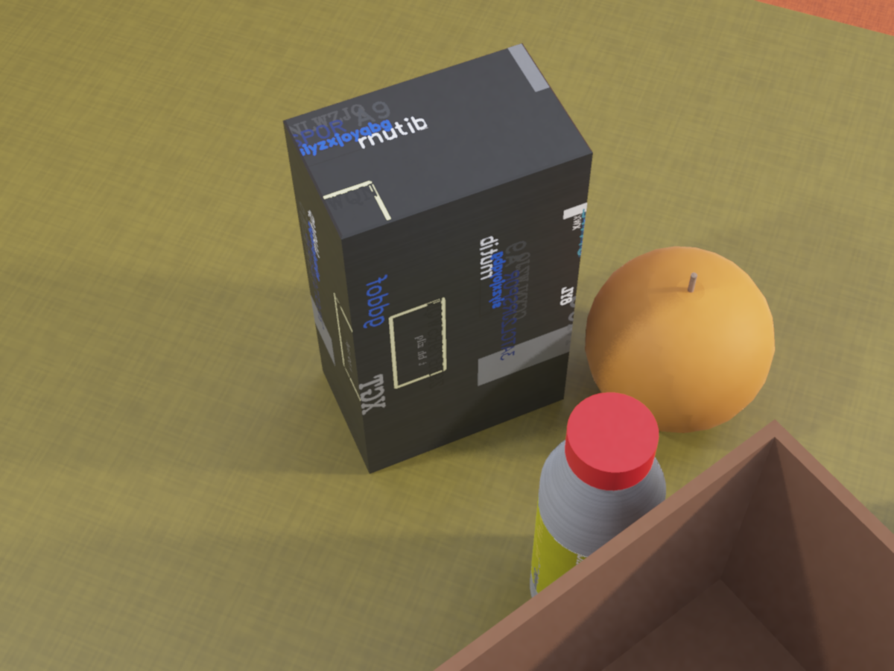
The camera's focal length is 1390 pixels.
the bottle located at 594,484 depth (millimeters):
456
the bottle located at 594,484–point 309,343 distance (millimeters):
208
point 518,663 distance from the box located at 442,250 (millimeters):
141
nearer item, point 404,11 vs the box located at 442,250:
box located at 442,250
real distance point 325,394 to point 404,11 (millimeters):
240
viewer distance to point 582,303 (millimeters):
637
